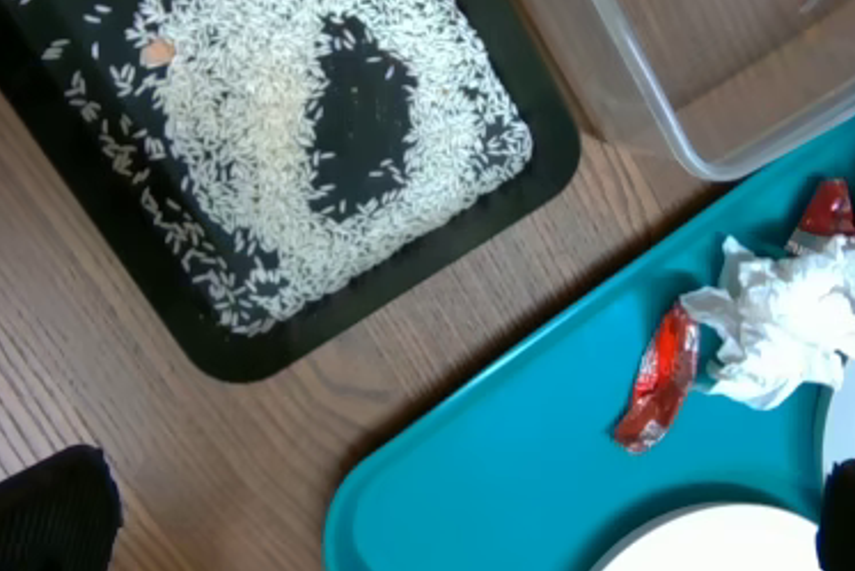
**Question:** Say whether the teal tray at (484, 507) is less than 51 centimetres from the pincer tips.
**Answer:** yes

